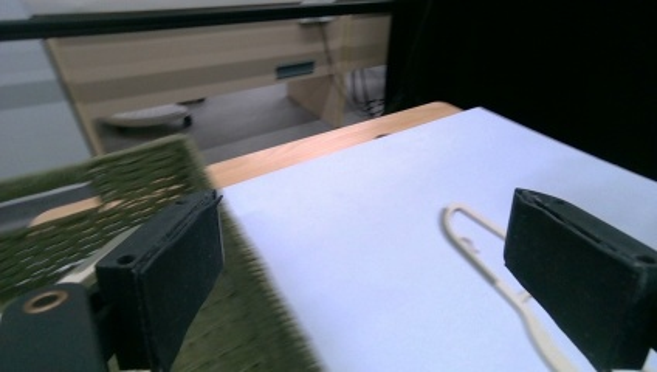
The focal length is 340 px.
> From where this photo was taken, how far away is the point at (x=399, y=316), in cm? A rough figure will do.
approximately 32 centimetres
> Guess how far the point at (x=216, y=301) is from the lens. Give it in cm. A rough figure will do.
approximately 32 centimetres
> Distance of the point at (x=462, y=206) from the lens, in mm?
approximately 448 millimetres
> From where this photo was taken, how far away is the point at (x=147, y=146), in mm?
approximately 314 millimetres
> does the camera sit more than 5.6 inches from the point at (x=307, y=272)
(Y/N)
Y
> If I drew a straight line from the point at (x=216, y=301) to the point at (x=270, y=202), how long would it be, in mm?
approximately 156 millimetres
